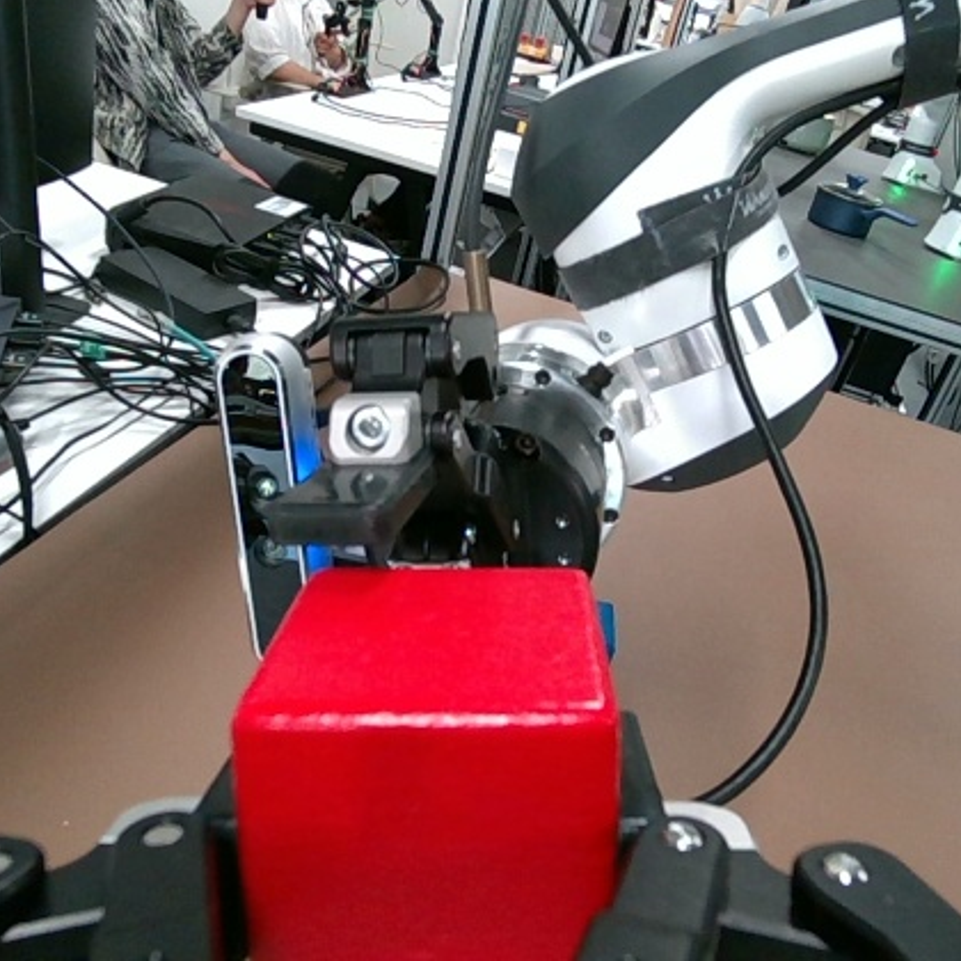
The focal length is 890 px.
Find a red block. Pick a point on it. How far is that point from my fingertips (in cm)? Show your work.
Where the fingertips would meet: pixel (446, 757), depth ≈ 16.4 cm
Red block: pixel (431, 749), depth ≈ 11.0 cm
Forward = object depth - fingertip depth = 11.0 - 16.4 = -5.4 cm
Right of the fingertips ≈ 0.2 cm
Down from the fingertips ≈ -2.1 cm
Distance = √(forward² + right² + down²) = √((-5.4)² + 0.2² + (-2.1)²) = 5.8 cm
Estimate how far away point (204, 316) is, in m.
1.012
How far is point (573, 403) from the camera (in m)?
0.330
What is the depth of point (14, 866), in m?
0.107
